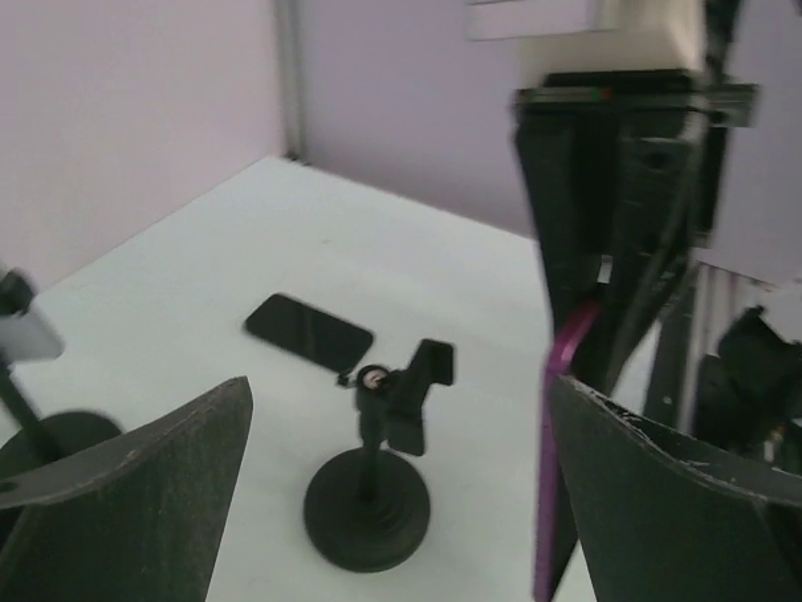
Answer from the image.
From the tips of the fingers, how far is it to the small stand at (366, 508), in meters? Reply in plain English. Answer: Something like 0.331 m.
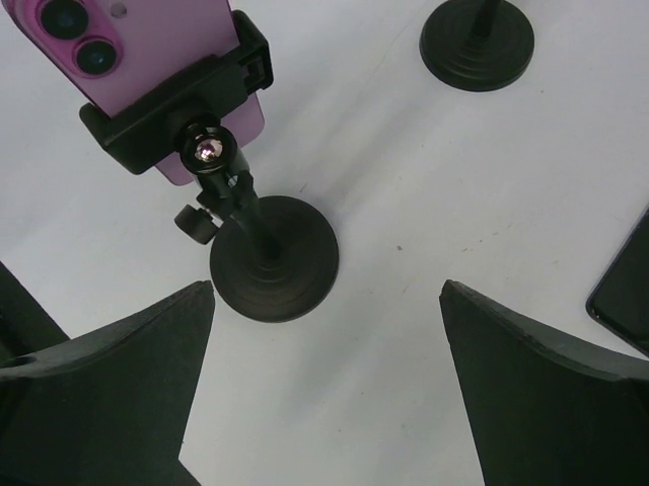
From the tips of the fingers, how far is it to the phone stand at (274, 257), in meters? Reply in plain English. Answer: Something like 0.191 m.
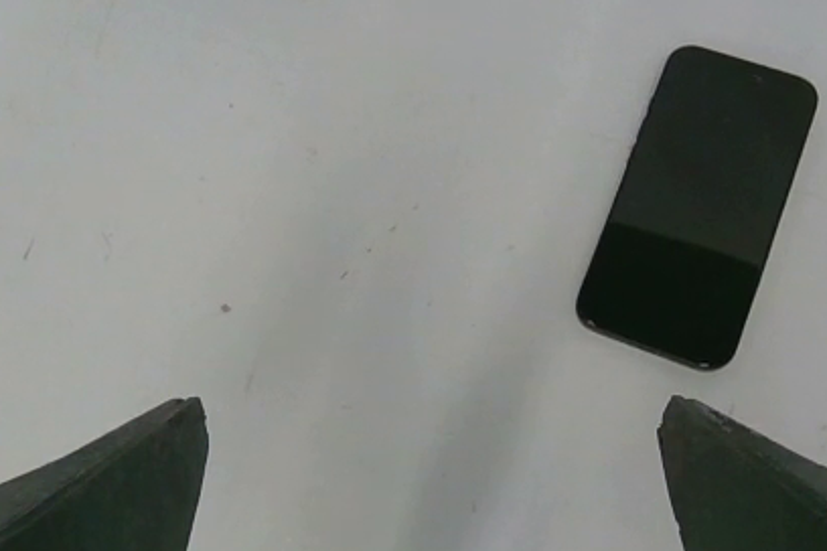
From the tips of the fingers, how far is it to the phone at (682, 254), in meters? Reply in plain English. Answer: Something like 0.234 m.
